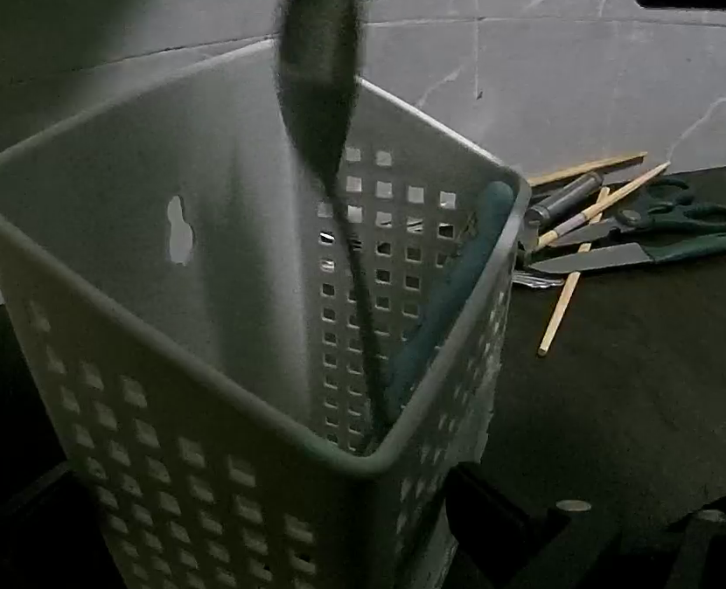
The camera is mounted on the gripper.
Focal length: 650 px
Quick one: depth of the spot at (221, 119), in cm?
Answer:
15.2 cm, roughly.
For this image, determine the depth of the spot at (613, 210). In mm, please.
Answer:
Roughly 453 mm.
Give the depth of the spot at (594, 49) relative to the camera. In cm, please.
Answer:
Approximately 39.3 cm.
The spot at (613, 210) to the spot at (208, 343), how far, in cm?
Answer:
I'd say 36.8 cm.
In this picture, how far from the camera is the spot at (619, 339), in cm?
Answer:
34.3 cm or so.
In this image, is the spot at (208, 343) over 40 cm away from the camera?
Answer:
no
